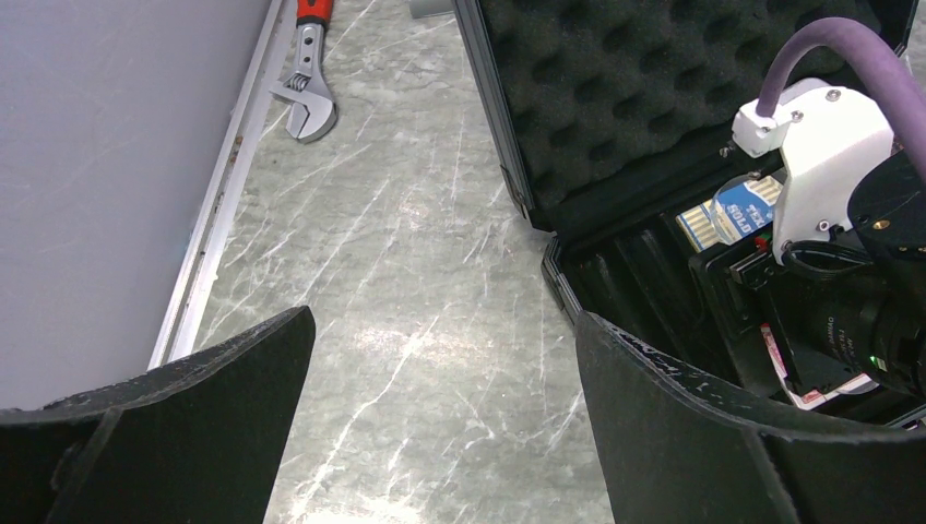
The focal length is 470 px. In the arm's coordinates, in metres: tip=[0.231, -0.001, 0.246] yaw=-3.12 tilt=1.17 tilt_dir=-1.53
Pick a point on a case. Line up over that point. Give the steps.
Case: pixel (618, 79)
Going straight down, the gripper lands at: (463, 368)
Gap right in the picture ≈ 0.105 m
Gap up in the picture ≈ 0.183 m
Picture right, in the arm's axes = (cos(yaw), sin(yaw)) = (cos(-3.12), sin(-3.12)) = (-1.000, -0.022)
Picture up, in the arm's axes = (-sin(yaw), cos(yaw)) = (0.022, -1.000)
Move = gap right × picture right + gap up × picture up = 0.105 × (-1.000, -0.022) + 0.183 × (0.022, -1.000) = (-0.101, -0.185) m
Target = tip + move = (0.231, -0.001) + (-0.101, -0.185) = (0.130, -0.186) m
Distance to move = √((-0.101)² + (-0.185)²) = 0.211 m
Lined up to begin with (within 0.02 m)? 0.211 ≥ 0.02, so no
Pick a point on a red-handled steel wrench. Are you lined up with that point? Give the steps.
Red-handled steel wrench: pixel (300, 90)
Going straight down, the gripper lands at: (463, 368)
Gap right in the picture ≈ -0.157 m
Gap up in the picture ≈ 0.256 m
Picture right, in the arm's axes = (cos(yaw), sin(yaw)) = (cos(-3.12), sin(-3.12)) = (-1.000, -0.022)
Picture up, in the arm's axes = (-sin(yaw), cos(yaw)) = (0.022, -1.000)
Move = gap right × picture right + gap up × picture up = -0.157 × (-1.000, -0.022) + 0.256 × (0.022, -1.000) = (0.163, -0.253) m
Target = tip + move = (0.231, -0.001) + (0.163, -0.253) = (0.394, -0.254) m
Distance to move = √(0.163² + (-0.253)²) = 0.301 m
Lined up (within 0.02 m)? 0.301 ≥ 0.02, so no
